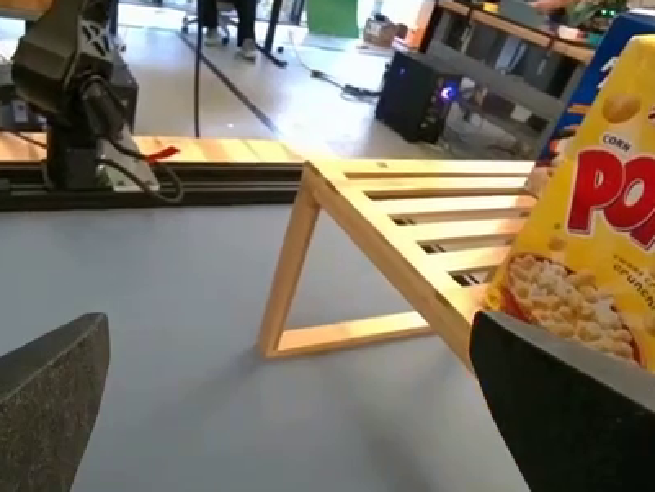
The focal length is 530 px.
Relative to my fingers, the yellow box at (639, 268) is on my right.
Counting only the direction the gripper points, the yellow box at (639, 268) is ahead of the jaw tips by 3 inches.
